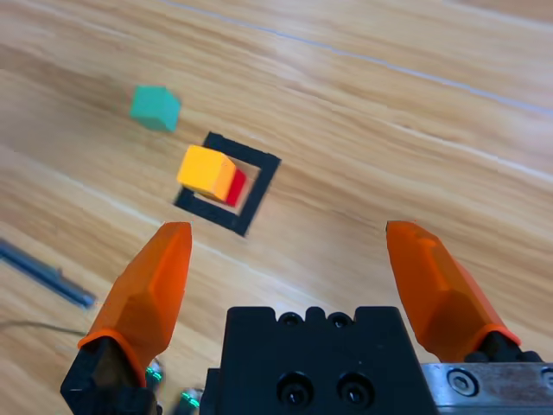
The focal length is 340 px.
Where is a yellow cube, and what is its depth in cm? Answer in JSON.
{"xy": [208, 170], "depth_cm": 33.2}
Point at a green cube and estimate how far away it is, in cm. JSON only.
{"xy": [156, 107], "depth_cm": 40.2}
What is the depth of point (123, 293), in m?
0.096
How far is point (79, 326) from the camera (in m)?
0.410
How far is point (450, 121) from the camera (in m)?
0.378
